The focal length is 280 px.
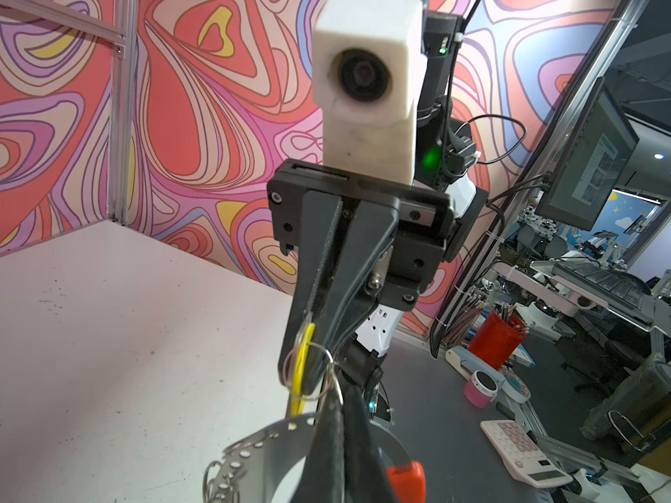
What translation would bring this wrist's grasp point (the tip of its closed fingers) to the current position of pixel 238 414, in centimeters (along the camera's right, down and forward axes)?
(-16.7, 21.3, 39.6)

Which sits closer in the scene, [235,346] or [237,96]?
[235,346]

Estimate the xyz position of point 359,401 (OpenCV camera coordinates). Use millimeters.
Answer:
(7, 43, 87)

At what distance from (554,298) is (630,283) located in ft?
0.616

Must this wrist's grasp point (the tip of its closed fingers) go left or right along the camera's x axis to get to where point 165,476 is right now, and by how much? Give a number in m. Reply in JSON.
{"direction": "left", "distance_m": 0.232}

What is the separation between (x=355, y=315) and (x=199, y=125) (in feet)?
2.553

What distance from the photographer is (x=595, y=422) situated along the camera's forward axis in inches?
75.25

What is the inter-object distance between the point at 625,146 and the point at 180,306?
1065 millimetres

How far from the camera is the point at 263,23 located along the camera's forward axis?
25.08 inches

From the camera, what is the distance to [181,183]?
2.660 ft

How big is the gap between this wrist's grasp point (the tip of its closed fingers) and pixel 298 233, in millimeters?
103

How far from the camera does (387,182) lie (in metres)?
0.153

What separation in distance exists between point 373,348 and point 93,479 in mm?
407

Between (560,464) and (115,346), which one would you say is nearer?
(115,346)

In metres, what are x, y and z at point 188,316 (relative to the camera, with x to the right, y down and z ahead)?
(-0.325, 0.134, 0.628)

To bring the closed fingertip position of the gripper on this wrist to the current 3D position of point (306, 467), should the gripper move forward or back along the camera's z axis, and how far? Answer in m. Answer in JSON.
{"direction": "back", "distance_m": 0.029}

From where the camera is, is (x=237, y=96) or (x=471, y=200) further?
(x=237, y=96)

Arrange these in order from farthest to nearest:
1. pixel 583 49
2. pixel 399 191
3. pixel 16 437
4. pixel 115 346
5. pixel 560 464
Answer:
pixel 560 464, pixel 583 49, pixel 115 346, pixel 16 437, pixel 399 191

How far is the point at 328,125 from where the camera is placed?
0.136 m

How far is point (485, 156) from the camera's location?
0.673 m

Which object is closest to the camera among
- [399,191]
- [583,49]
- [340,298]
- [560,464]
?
[340,298]

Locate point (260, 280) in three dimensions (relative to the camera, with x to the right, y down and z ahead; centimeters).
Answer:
(-23.6, 8.5, 89.1)

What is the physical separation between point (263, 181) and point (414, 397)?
636 mm

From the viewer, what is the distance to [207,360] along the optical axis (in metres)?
0.556

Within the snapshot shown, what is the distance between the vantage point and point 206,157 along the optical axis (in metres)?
0.772

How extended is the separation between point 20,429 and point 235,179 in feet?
1.923

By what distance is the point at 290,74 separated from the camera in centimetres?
66.5
